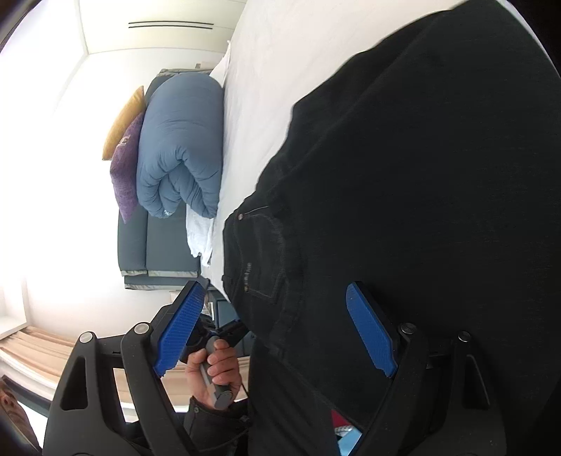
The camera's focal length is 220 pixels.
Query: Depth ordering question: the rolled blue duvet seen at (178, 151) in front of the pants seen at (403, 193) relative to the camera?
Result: no
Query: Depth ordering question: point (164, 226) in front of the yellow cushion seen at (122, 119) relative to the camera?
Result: no
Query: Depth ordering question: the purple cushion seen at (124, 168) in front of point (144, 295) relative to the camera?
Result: yes
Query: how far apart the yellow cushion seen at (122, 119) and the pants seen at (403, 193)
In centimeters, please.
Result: 130.8 cm
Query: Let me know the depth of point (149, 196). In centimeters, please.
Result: 96.1 cm
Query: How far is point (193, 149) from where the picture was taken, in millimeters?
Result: 743 mm
